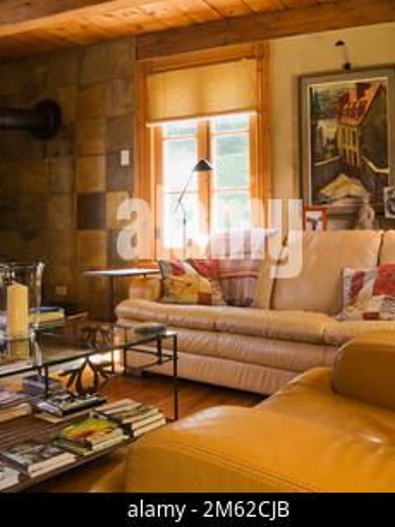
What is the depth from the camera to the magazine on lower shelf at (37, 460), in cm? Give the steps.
Edge pixels: (0, 452), (76, 460)
Physical size parallel to the image plane ≈ 26.7 cm
Size in the image = √((76 − 0)² + (460 − 452)²) = 76 px
Focal length ≈ 550 px
Distance from the camera = focal length × physical size / size in the image = 550 × 26.7 / 76 = 193.2 cm
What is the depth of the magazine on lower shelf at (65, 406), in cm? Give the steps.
Edge pixels: (37, 411), (97, 393)
Physical size parallel to the image plane ≈ 25.5 cm
Size in the image = √((97 − 37)² + (411 − 393)²) = 63 px
Distance from the camera = focal length × physical size / size in the image = 550 × 25.5 / 63 = 222.6 cm
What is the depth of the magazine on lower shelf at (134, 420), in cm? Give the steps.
Edge pixels: (94, 411), (166, 422)
Physical size parallel to the image plane ≈ 29.4 cm
Size in the image = √((166 − 94)² + (422 − 411)²) = 73 px
Distance from the camera = focal length × physical size / size in the image = 550 × 29.4 / 73 = 221.5 cm
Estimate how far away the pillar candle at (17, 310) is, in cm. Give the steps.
Edge pixels: (18, 282), (17, 339)
Physical size parallel to the image plane ≈ 21.7 cm
Size in the image = √((18 − 17)² + (339 − 282)²) = 57 px
Distance from the camera = focal length × physical size / size in the image = 550 × 21.7 / 57 = 209.4 cm
